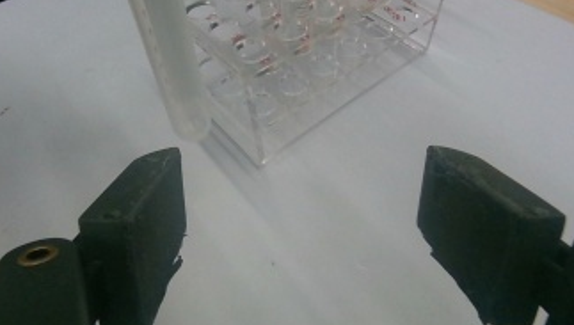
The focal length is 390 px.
In this picture, how far from the camera is the spot at pixel <569, 105>? Reply in plain English.
Looking through the camera, the spot at pixel <569, 105> is about 0.251 m away.
how far away is the spot at pixel <242, 322> from the camera in this shot
Reply in plain English.
The camera is separated from the spot at pixel <242, 322> by 0.183 m.
Any idea how far the spot at pixel <107, 245> is from the spot at pixel <569, 105>? Reply in plain English.
distance from the spot at pixel <107, 245> to the spot at pixel <569, 105> is roughly 0.284 m
Let me check the distance from the spot at pixel <242, 322> to the spot at pixel <260, 25>. Reply in plain English.
The distance from the spot at pixel <242, 322> to the spot at pixel <260, 25> is 0.151 m.
For this image, determine the depth of the spot at pixel <553, 66>. Reply in plain English.
From the viewpoint of this photo, the spot at pixel <553, 66> is 0.271 m away.
Checking: how far is the spot at pixel <553, 66> from the spot at pixel <391, 126>? Reply in plain English.
Measured point to point, the spot at pixel <553, 66> and the spot at pixel <391, 126> are 0.126 m apart.
I need to know which is nearer the camera, the spot at pixel <107, 245> or the spot at pixel <391, 126>. Reply in plain English.
Between the spot at pixel <107, 245> and the spot at pixel <391, 126>, the one closer to the camera is the spot at pixel <107, 245>.
